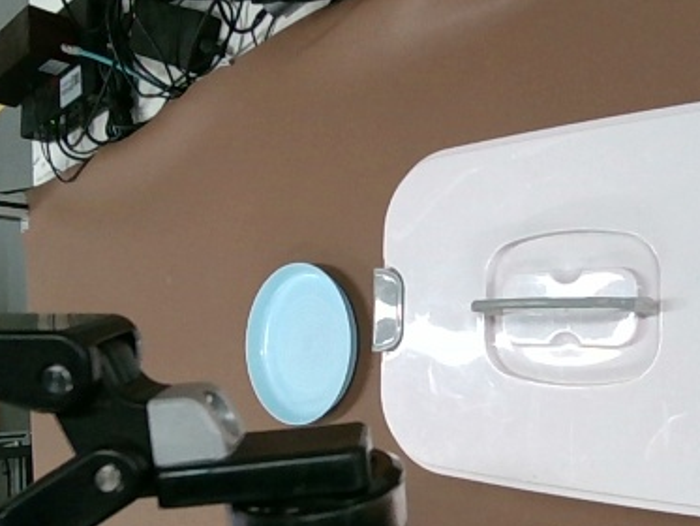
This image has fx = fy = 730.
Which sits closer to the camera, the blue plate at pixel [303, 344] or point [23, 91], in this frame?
blue plate at pixel [303, 344]
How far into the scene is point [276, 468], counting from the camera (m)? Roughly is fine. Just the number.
0.12
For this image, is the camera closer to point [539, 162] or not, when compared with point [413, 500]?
yep
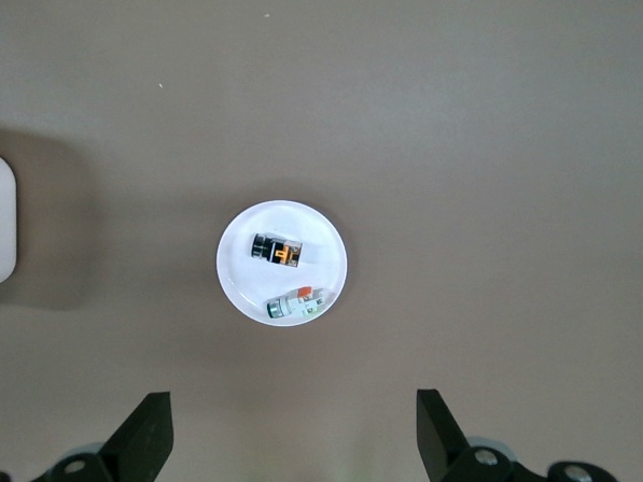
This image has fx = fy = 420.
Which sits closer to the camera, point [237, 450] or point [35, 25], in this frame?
point [35, 25]
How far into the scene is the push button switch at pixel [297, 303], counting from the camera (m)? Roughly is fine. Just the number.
0.59
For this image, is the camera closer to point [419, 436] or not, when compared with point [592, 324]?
yep
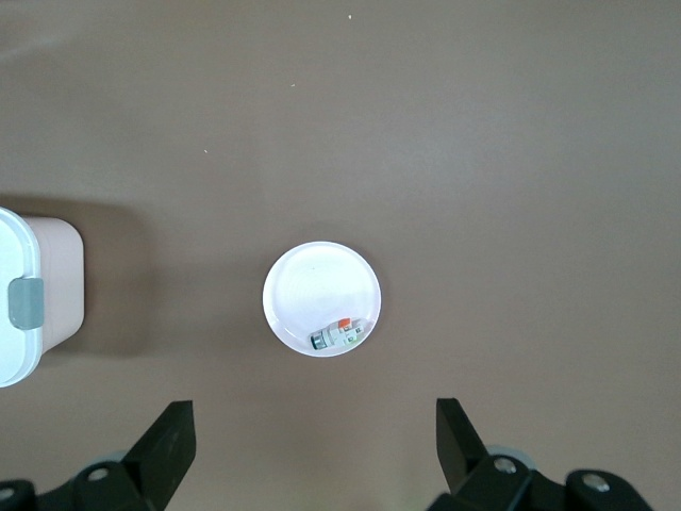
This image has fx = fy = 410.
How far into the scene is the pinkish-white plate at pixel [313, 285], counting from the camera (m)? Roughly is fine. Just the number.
0.66
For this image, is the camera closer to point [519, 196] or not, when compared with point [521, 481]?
nope
